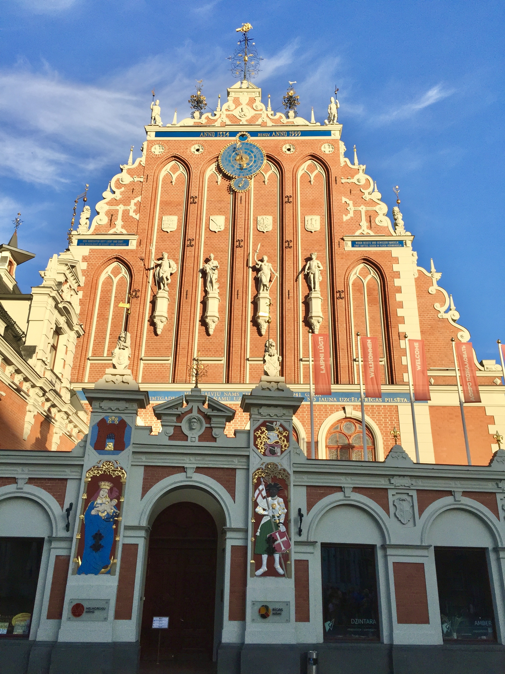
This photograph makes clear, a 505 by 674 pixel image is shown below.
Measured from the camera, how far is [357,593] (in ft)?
47.1

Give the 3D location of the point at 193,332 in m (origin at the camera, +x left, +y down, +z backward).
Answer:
(2.47, -0.18, -25.33)

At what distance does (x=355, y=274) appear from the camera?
26422 mm

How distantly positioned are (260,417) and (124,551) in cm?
451

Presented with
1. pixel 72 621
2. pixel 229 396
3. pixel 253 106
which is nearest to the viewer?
pixel 72 621

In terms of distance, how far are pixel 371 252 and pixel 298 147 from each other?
637 centimetres

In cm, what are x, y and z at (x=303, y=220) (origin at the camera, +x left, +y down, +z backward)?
(-228, -522, -2738)

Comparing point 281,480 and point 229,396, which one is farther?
point 229,396

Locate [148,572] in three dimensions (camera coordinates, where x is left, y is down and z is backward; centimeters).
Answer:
(276, 622, -1605)

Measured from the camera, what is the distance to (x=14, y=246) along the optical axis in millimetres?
31453

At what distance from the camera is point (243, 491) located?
1466cm

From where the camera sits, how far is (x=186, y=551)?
1634 centimetres

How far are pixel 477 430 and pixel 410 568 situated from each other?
35.1 ft

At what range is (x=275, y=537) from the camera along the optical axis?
561 inches

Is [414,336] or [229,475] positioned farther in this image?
[414,336]

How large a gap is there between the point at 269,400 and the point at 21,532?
6.65 m

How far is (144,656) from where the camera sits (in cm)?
1520

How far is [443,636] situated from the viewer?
14.2 meters

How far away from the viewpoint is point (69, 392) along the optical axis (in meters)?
23.9

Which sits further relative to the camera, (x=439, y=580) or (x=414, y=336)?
(x=414, y=336)

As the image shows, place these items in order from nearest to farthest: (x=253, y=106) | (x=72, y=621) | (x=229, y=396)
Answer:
1. (x=72, y=621)
2. (x=229, y=396)
3. (x=253, y=106)

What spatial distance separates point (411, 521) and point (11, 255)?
2387 cm

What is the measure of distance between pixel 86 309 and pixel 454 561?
1760 cm
